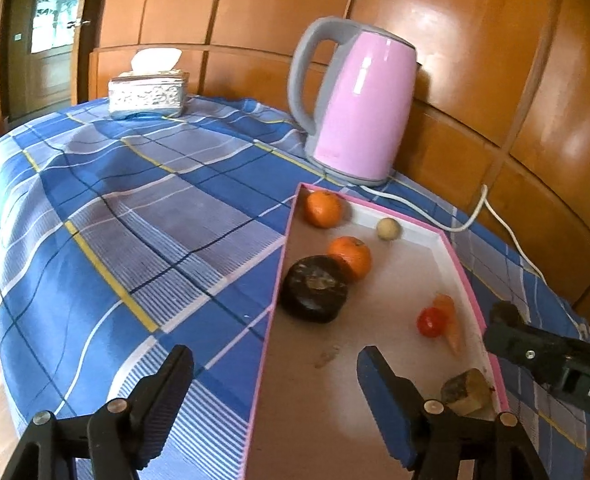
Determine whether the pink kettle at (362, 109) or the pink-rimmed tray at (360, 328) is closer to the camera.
The pink-rimmed tray
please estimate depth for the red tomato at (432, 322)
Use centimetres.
20.3 cm
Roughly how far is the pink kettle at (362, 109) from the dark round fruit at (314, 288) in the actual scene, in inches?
11.3 in
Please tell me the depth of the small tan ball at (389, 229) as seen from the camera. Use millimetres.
307 mm
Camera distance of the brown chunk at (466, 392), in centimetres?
14.9 cm
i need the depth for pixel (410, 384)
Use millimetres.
81 mm
